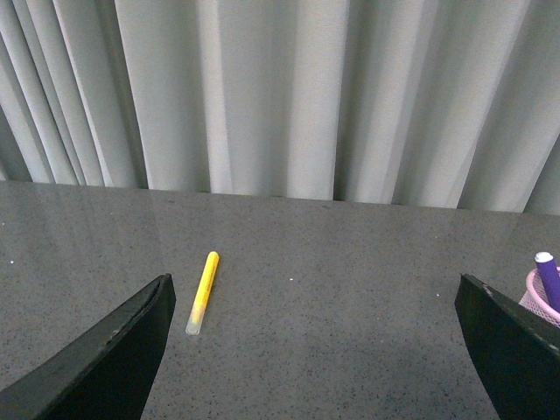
In the photo, the purple pen located at 549,278 is found to the right of the gripper.
The distance between the lens and the purple pen located at 549,278 is 33.7 cm.
